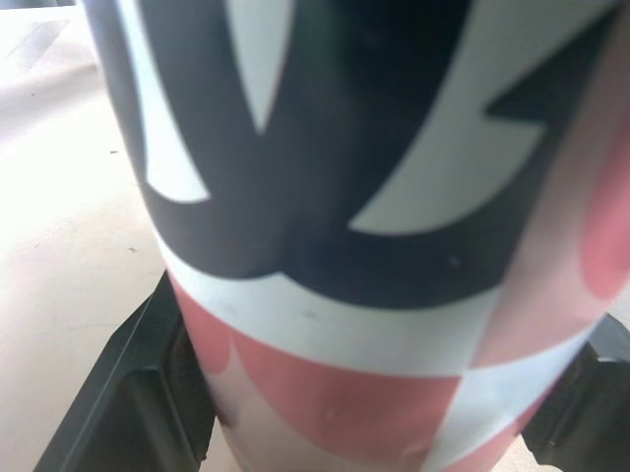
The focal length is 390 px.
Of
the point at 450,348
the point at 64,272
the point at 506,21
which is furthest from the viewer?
the point at 64,272

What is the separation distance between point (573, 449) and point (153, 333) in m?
0.071

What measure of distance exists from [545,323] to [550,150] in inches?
1.06

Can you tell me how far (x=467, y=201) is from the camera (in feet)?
0.132

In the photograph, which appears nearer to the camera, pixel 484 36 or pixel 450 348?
pixel 484 36

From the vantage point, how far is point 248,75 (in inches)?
1.50

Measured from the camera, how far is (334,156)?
40 millimetres

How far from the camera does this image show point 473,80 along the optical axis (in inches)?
1.34

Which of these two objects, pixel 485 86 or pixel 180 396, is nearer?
pixel 485 86

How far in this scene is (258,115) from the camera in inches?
1.56

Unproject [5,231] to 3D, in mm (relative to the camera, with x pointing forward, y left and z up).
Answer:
(168, 137, 1)

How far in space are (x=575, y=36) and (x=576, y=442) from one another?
6.2cm

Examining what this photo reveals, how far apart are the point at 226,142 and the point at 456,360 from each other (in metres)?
0.043

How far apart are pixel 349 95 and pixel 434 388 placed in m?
0.045

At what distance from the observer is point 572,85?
0.114ft

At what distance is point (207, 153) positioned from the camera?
0.149ft

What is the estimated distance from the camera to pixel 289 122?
3.9 cm

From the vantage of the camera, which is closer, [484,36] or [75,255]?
[484,36]

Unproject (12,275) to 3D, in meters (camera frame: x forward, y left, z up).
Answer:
(0.148, 0.118, -0.017)

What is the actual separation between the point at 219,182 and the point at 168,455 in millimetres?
46

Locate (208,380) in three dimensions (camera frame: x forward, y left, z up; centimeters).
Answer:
(6.2, 1.8, -2.4)

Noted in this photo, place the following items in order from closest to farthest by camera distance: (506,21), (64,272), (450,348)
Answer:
(506,21) < (450,348) < (64,272)

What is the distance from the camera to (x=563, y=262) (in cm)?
4.7
